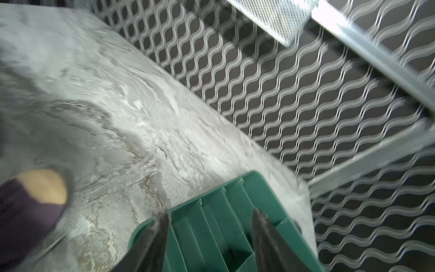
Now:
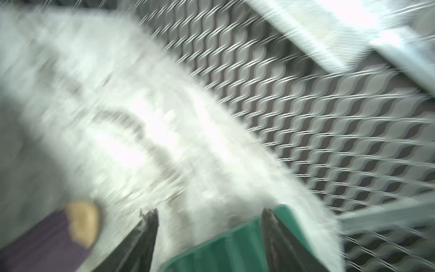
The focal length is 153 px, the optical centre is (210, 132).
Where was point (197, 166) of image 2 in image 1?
[170, 149]
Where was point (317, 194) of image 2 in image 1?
[289, 167]
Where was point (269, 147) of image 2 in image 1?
[244, 129]
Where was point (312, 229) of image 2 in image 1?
[285, 195]
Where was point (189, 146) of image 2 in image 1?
[161, 132]
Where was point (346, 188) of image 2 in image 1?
[311, 156]
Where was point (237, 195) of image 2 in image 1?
[211, 172]
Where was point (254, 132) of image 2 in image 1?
[229, 117]
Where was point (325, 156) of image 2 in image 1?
[291, 129]
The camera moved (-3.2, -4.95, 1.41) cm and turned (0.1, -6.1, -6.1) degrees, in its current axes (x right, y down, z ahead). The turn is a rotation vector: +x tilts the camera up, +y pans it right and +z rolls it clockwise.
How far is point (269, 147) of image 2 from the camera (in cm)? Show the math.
Same point in image 1: (244, 129)
Lens distortion: small
Without the rotation = (244, 129) rotated by (-0.1, 6.1, 6.1) degrees = (262, 134)
Shift in y = 134 − 147 = -13 px
Pixels from centre = 134 − 132 = 2 px
Depth = (focal length × move down − pixels from centre × move ahead) ÷ shift = (153 × (-4.95) − 2 × 1.41) ÷ (-13) = (-757.35 − 2.82) ÷ (-13) = -760.17 ÷ (-13) = 58.5 cm
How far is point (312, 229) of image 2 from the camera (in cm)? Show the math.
Same point in image 1: (285, 195)
Lens distortion: small, but non-square pixels can throw off triangulation
Estimated depth ≈ 46.2 cm
